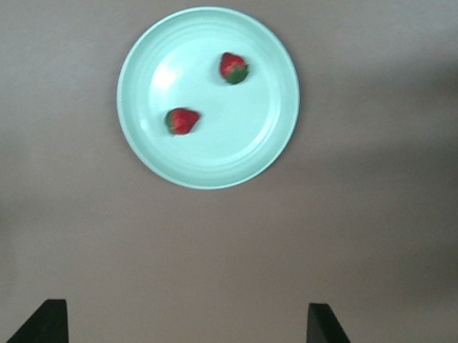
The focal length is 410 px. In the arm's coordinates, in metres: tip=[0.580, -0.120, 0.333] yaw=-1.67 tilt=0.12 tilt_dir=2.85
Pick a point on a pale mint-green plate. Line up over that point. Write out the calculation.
Pale mint-green plate: at (244, 129)
Going straight down, the gripper lands at: (211, 168)
Gap right in the image ≈ 0.039 m
Gap up in the image ≈ 0.044 m
Image right, in the arm's axes = (cos(yaw), sin(yaw)) = (cos(-1.67), sin(-1.67)) = (-0.099, -0.995)
Image up, in the arm's axes = (-sin(yaw), cos(yaw)) = (0.995, -0.099)
Move = gap right · image right + gap up · image up = 0.039 · (-0.099, -0.995) + 0.044 · (0.995, -0.099) = (0.040, -0.043) m
Target = tip + move = (0.580, -0.120) + (0.040, -0.043) = (0.620, -0.163) m
Length of the move = √(0.040² + (-0.043)²) = 0.059 m
Already lined up (within 0.02 m)? 0.059 ≥ 0.02, so no
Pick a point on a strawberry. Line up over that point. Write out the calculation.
Strawberry: at (233, 64)
Going straight down, the gripper lands at: (211, 168)
Gap right in the image ≈ 0.026 m
Gap up in the image ≈ 0.117 m
Image right, in the arm's axes = (cos(yaw), sin(yaw)) = (cos(-1.67), sin(-1.67)) = (-0.099, -0.995)
Image up, in the arm's axes = (-sin(yaw), cos(yaw)) = (0.995, -0.099)
Move = gap right · image right + gap up · image up = 0.026 · (-0.099, -0.995) + 0.117 · (0.995, -0.099) = (0.114, -0.037) m
Target = tip + move = (0.580, -0.120) + (0.114, -0.037) = (0.694, -0.157) m
Length of the move = √(0.114² + (-0.037)²) = 0.120 m
Already lined up (within 0.02 m)? 0.120 ≥ 0.02, so no
